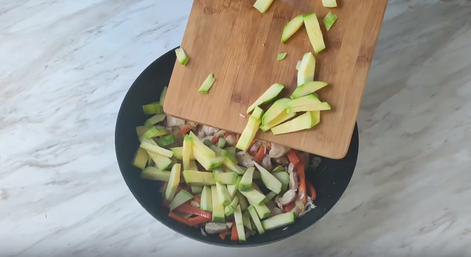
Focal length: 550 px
Question: Would you mind estimating how wide the black frying pan near 149,190 is?
Answer: ~10.3 inches

Question: open gripper how much for the red bell pepper strip near 301,180?
Answer: ~0.3 inches

Question: Which of the two, the red bell pepper strip near 301,180 or the stir fry vegetable mixture near 222,177, is bigger when measured along its longest axis?
Answer: The stir fry vegetable mixture

